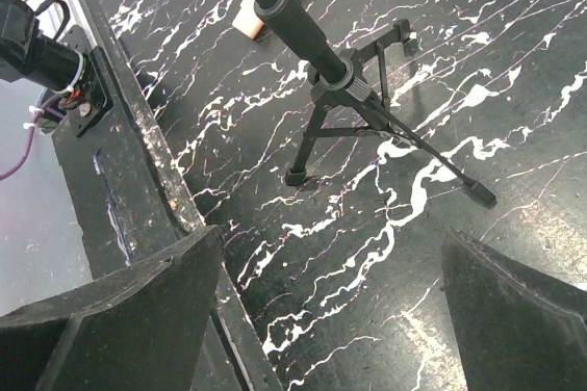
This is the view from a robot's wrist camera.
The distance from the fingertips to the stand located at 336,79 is twelve centimetres.
